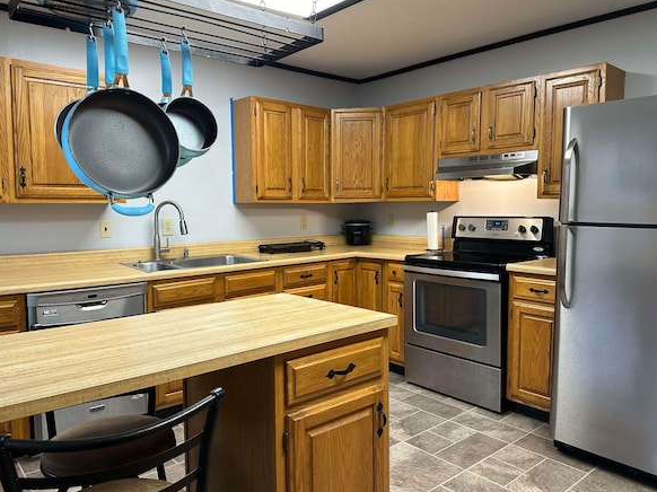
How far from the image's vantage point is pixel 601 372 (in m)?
2.41

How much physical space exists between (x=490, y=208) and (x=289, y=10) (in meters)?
2.01

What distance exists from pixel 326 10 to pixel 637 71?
1.94 metres

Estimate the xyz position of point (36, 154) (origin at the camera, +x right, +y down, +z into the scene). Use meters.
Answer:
(-1.61, -0.51, 2.83)

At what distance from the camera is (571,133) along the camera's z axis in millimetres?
2442

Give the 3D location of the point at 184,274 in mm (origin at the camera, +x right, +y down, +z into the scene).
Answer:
(-862, 173, 3046)

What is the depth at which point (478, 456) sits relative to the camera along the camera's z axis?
8.50ft

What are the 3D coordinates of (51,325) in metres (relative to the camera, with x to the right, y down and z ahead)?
(-1.41, 0.41, 2.60)

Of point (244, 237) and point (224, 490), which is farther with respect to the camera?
point (244, 237)

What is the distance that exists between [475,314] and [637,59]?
185 cm

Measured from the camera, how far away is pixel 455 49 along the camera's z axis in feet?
12.8

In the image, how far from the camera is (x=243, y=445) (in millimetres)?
1574

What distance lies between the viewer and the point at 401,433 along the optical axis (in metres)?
2.85

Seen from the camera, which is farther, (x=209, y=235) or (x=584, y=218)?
(x=209, y=235)

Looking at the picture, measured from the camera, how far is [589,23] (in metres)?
3.26

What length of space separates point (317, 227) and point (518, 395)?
7.50 feet

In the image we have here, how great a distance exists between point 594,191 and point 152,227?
9.17 feet

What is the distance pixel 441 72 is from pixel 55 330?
11.7 feet

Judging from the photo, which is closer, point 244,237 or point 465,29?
point 465,29

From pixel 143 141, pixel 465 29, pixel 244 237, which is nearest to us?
pixel 143 141

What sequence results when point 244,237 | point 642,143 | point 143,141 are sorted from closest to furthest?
point 143,141
point 642,143
point 244,237

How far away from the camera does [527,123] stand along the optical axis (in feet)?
10.5

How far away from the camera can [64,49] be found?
10.5 feet
